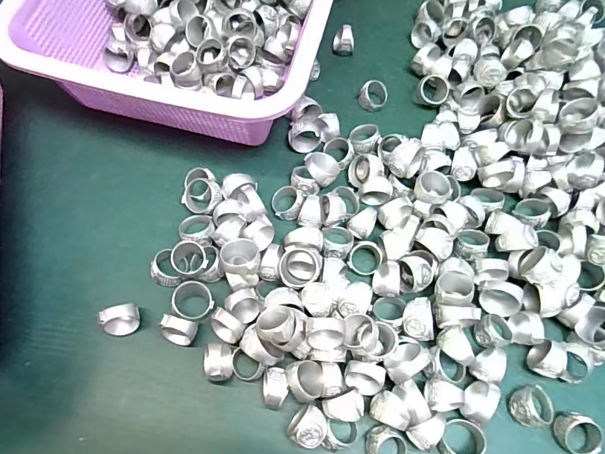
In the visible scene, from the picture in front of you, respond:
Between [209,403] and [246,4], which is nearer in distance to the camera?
[209,403]

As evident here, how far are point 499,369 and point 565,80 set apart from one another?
0.819 feet

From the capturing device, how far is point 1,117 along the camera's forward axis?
353 mm

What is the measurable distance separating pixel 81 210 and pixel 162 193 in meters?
0.063

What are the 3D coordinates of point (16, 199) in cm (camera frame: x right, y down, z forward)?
(-22.2, -2.1, 33.0)

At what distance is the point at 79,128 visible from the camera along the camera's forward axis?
0.368m

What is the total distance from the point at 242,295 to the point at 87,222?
142mm

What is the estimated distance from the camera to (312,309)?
11.17 inches

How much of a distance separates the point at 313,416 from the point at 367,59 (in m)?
0.323

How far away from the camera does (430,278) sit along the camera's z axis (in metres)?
0.302

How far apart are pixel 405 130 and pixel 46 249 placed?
30.4 centimetres

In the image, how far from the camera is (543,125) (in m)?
0.331

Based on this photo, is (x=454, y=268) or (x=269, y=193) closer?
(x=454, y=268)

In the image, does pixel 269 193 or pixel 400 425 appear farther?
pixel 269 193

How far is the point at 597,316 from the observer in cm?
29.8

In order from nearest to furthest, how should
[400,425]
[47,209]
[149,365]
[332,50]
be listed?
[400,425] < [149,365] < [47,209] < [332,50]

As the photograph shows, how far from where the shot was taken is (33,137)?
0.357m

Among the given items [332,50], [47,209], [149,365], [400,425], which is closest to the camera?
[400,425]

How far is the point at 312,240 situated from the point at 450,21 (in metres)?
0.262

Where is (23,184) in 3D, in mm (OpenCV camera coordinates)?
(-221, -33, 337)

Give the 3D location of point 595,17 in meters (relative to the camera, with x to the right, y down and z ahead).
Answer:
(0.283, -0.202, 0.441)

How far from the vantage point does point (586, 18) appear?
0.429 m

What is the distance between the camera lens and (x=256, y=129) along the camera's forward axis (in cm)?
33.8
